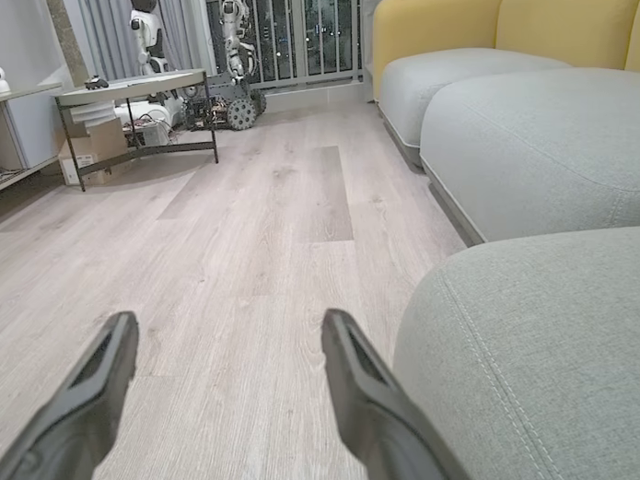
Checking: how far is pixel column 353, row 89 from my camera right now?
From the viewpoint of this photo, pixel column 353, row 89 is 3.929 metres away.
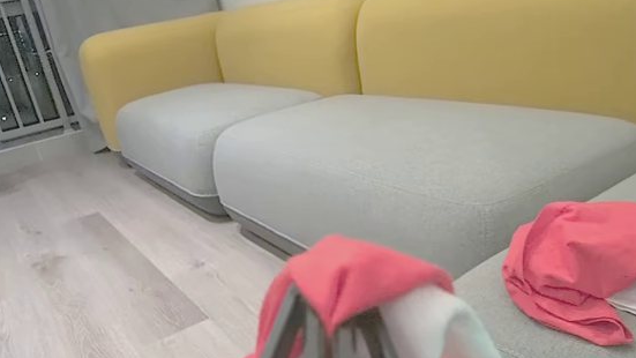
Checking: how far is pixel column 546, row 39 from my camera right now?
From the viewpoint of this photo, pixel column 546, row 39 is 1.385 metres away.
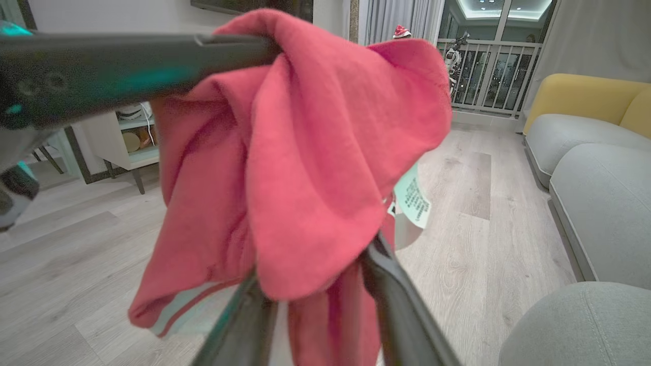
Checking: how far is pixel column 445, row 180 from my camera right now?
From the viewpoint of this photo, pixel column 445, row 180 is 1.626 metres away.
